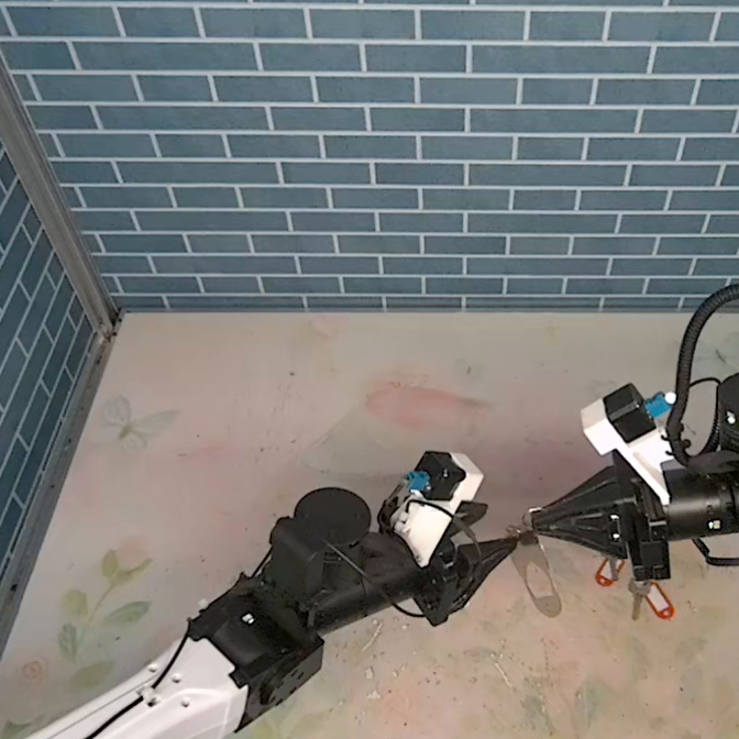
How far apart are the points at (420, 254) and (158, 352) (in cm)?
41.4
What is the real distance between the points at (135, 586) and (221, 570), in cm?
10.3
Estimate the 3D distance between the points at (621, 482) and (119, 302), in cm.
93.0
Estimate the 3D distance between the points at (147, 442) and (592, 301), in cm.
68.5
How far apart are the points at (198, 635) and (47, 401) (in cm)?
68.6
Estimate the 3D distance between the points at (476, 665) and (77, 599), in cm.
47.0
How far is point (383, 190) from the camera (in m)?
1.099
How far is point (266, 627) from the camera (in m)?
0.597
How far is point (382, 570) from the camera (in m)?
0.652
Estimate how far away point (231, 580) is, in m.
0.955
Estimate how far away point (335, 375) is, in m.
1.167
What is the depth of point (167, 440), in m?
1.089
